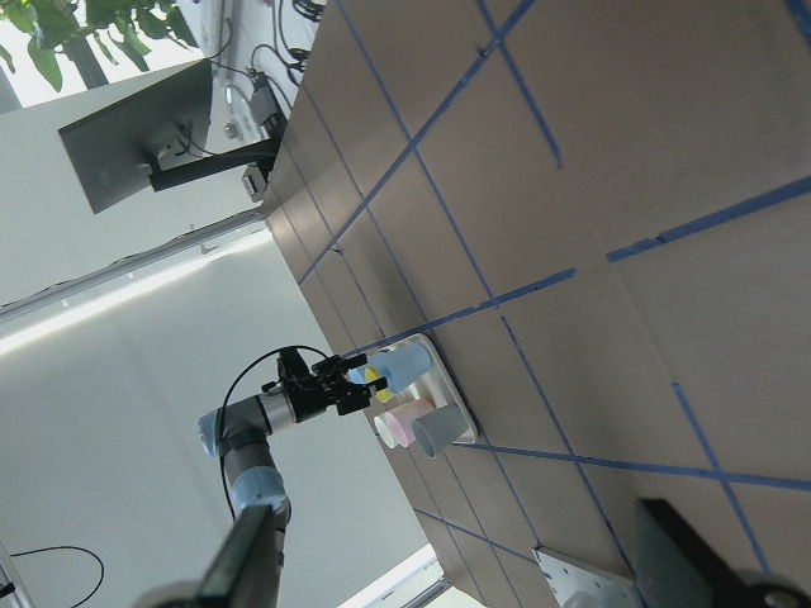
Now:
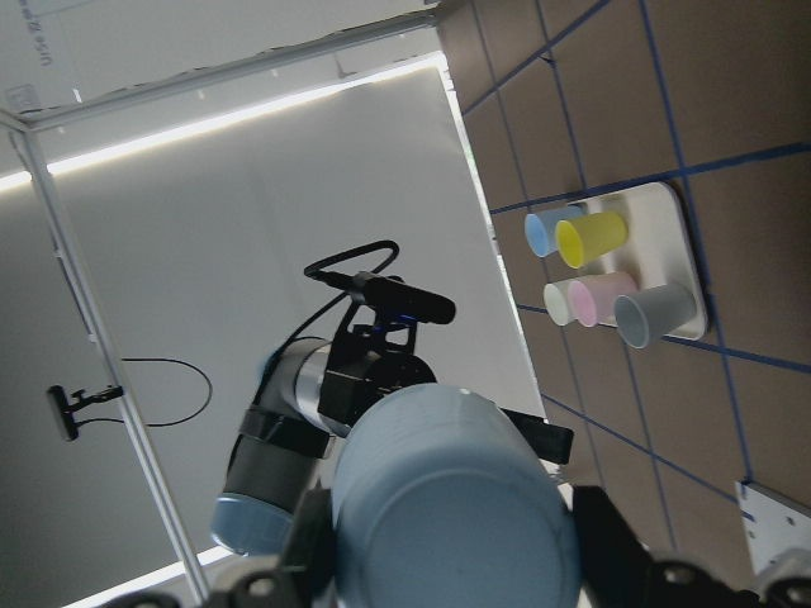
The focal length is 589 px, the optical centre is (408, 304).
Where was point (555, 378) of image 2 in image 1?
[416, 490]
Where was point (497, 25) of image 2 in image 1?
[302, 225]
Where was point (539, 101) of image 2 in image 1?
[341, 278]
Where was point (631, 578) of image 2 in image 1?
on the gripper
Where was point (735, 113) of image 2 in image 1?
[438, 287]
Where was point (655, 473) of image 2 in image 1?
[494, 556]
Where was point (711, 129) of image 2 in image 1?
[432, 297]
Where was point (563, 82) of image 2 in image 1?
[350, 266]
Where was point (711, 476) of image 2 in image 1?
[522, 549]
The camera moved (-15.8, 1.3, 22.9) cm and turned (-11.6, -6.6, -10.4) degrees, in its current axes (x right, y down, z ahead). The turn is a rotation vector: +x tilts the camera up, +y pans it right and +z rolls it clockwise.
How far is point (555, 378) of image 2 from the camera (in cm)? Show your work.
Match in image 1: (416, 490)
Lens distortion: small
With the camera's turn undone = (416, 490) rotated by (11.6, 6.6, 10.4) degrees = (460, 371)
Disparity in x = 460 - 555 = -95 px
Pixels from centre = 460 - 408 = 52 px
Depth = (focal length * move right - pixels from centre * move ahead) / disparity = (589 * (-15.8) - 52 * 22.9) / (-95) = (-9306.2 - 1190.8) / (-95) = -10497 / (-95) = 110.5 cm
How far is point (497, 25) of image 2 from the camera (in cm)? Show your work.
Match in image 1: (302, 225)
Lens distortion: small
With the camera's turn undone = (302, 225) rotated by (11.6, 6.6, 10.4) degrees = (395, 88)
Disparity in x = 395 - 497 = -102 px
Pixels from centre = 395 - 408 = -13 px
Depth = (focal length * move right - pixels from centre * move ahead) / disparity = (589 * (-15.8) - (-13) * 22.9) / (-102) = (-9306.2 - (-297.7)) / (-102) = -9008.5 / (-102) = 88.3 cm
